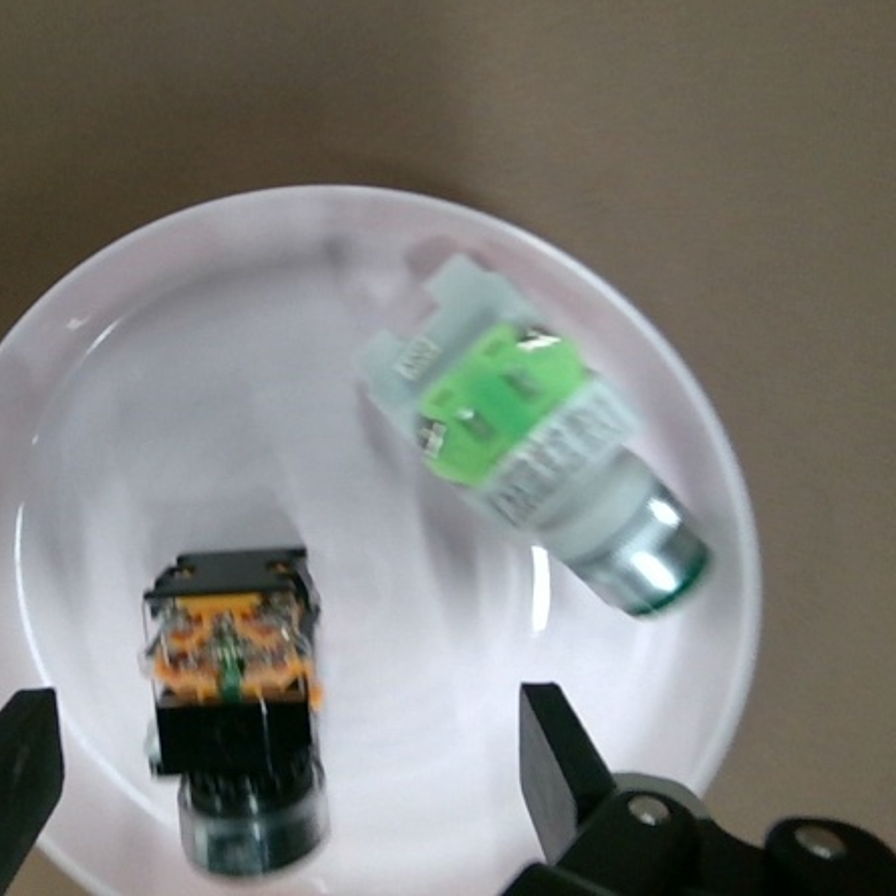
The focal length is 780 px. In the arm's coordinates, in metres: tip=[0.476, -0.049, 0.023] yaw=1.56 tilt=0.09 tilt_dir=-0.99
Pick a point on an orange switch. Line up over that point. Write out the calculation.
Orange switch: at (230, 681)
Where the gripper would land: (290, 697)
Offset right in the image ≈ -0.012 m
Offset up in the image ≈ 0.003 m
Image right, in the arm's axes = (cos(yaw), sin(yaw)) = (cos(1.56), sin(1.56)) = (0.011, 1.000)
Image up, in the arm's axes = (-sin(yaw), cos(yaw)) = (-1.000, 0.011)
Move = offset right × image right + offset up × image up = -0.012 × (0.011, 1.000) + 0.003 × (-1.000, 0.011) = (-0.003, -0.012) m
Target = tip + move = (0.476, -0.049) + (-0.003, -0.012) = (0.473, -0.061) m
Distance to move = √((-0.003)² + (-0.012)²) = 0.012 m
Lined up to begin with (within 0.02 m)? 0.012 < 0.02, so yes
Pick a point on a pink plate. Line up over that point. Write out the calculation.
Pink plate: at (97, 393)
Where the gripper would land: (290, 697)
Offset right in the image ≈ -0.046 m
Offset up in the image ≈ 0.062 m
Image right, in the arm's axes = (cos(yaw), sin(yaw)) = (cos(1.56), sin(1.56)) = (0.011, 1.000)
Image up, in the arm's axes = (-sin(yaw), cos(yaw)) = (-1.000, 0.011)
Move = offset right × image right + offset up × image up = -0.046 × (0.011, 1.000) + 0.062 × (-1.000, 0.011) = (-0.063, -0.045) m
Target = tip + move = (0.476, -0.049) + (-0.063, -0.045) = (0.413, -0.094) m
Distance to move = √((-0.063)² + (-0.045)²) = 0.077 m
Lined up to begin with (within 0.02 m)? 0.077 ≥ 0.02, so no
